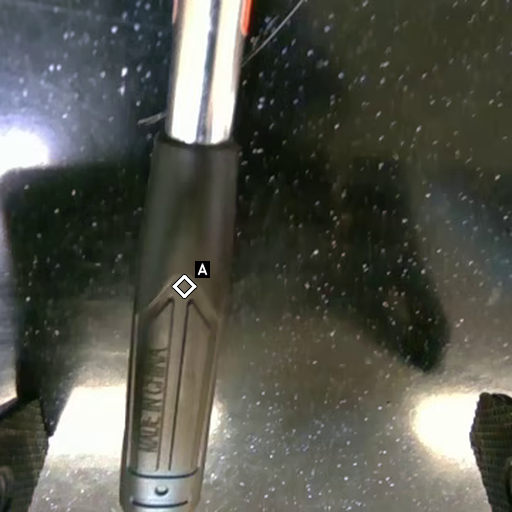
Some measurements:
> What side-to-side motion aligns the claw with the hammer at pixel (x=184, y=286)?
Left: 0.014 m.
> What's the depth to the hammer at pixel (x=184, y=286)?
Approximately 0.087 m.
